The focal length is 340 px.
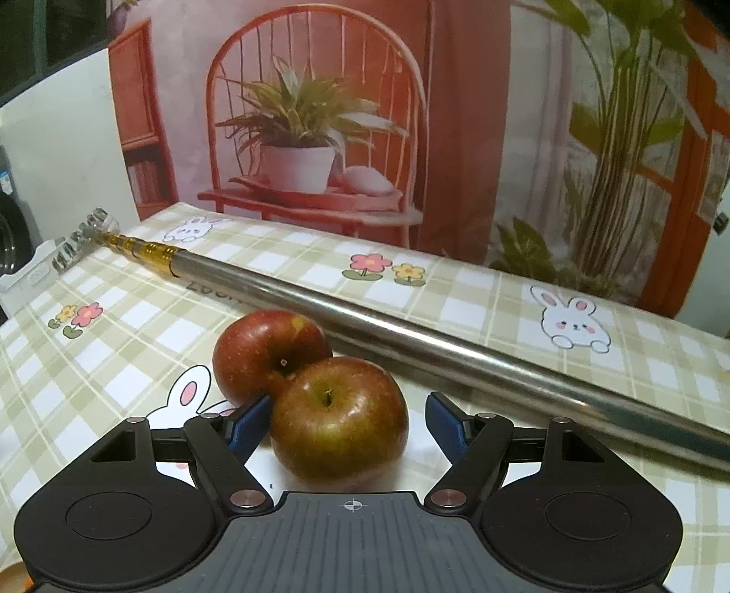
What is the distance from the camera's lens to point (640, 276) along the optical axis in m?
0.41

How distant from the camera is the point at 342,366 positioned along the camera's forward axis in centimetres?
15.0

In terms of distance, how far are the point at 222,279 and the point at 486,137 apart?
1.279 feet

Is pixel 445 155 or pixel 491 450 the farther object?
pixel 445 155

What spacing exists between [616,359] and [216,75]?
0.70 metres

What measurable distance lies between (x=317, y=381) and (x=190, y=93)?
2.151ft

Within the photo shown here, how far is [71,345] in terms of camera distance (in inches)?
9.05

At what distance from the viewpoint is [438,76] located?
1.298 feet

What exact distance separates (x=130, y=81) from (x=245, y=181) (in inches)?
16.39

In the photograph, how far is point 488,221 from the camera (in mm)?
497

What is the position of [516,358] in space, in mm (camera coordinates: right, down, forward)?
(92, 36, 192)

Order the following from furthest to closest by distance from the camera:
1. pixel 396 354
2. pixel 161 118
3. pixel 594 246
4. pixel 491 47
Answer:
pixel 161 118
pixel 594 246
pixel 491 47
pixel 396 354

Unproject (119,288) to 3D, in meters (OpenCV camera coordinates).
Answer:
(-0.263, -0.013, 0.302)

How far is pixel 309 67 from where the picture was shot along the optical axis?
1.444 feet

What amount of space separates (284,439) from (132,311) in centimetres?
24.0

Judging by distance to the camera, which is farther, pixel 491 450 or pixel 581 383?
pixel 581 383

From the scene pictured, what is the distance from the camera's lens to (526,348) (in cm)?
23.8

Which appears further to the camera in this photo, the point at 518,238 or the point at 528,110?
the point at 518,238

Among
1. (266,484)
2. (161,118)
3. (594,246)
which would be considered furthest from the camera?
(161,118)

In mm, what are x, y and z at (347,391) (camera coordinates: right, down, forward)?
(-7, 39, 139)

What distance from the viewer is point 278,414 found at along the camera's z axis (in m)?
0.13

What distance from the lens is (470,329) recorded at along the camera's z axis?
0.839 ft

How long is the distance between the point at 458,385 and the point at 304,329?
4.15 inches
